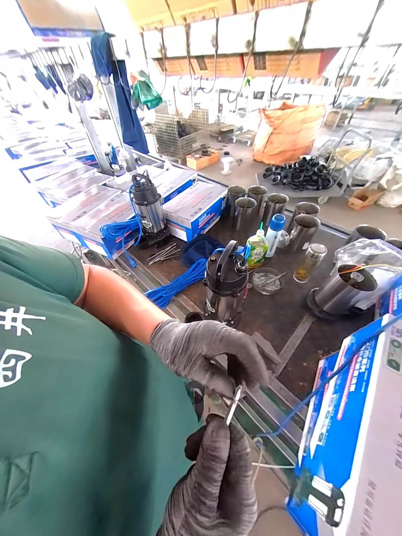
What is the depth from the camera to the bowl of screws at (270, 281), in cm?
84.6
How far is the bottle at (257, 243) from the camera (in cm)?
85.8
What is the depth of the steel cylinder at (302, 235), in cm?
95.9
